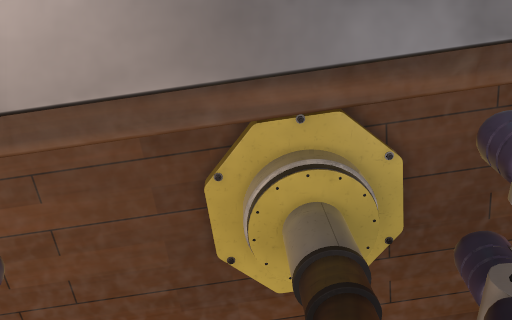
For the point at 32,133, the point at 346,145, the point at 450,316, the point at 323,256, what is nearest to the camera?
the point at 32,133

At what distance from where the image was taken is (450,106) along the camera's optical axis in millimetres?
1261

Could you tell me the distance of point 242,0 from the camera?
407 mm

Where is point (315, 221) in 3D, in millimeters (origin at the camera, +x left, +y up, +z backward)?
(-141, -146, -1078)

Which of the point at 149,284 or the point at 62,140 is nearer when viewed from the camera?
the point at 62,140

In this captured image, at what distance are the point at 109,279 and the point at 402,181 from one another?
0.932 metres

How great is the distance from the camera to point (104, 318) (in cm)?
146.3

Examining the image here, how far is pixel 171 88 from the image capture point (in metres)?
0.433

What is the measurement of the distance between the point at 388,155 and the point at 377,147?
0.123ft

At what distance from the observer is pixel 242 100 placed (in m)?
0.502

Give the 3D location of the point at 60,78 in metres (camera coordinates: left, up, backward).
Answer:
(0.182, 0.076, -0.423)

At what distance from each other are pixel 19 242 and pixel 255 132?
30.65 inches

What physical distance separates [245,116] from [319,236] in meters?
0.574

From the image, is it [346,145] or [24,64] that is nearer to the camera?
[24,64]

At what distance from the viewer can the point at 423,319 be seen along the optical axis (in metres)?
1.542

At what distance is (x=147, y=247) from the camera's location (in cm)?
137.3

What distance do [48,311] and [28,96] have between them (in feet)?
4.037

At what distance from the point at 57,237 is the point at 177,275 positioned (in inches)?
14.73

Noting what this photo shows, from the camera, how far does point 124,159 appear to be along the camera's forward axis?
4.143 ft

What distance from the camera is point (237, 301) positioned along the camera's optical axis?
4.817 feet

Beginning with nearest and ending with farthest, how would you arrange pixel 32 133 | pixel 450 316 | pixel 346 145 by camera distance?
1. pixel 32 133
2. pixel 346 145
3. pixel 450 316

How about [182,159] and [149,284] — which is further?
[149,284]

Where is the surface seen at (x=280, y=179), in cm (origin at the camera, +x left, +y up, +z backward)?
(-6.2, -4.9, -114.2)
